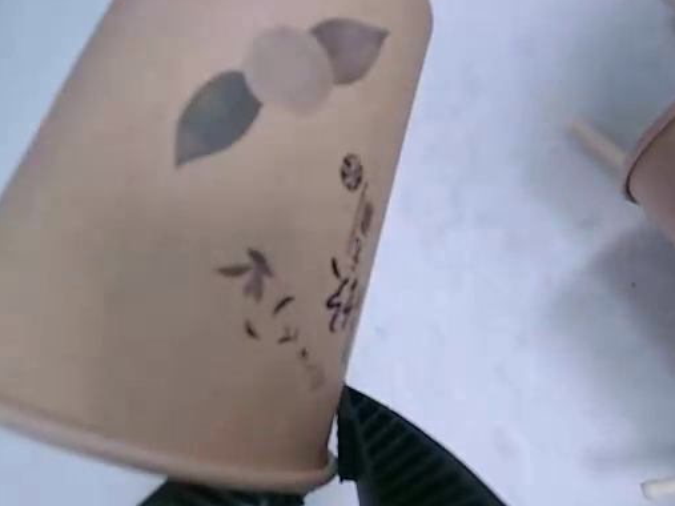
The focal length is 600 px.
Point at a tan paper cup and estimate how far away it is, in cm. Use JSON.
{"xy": [151, 306], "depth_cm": 10.9}
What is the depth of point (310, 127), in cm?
12.9
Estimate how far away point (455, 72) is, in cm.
24.8
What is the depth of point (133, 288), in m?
0.108
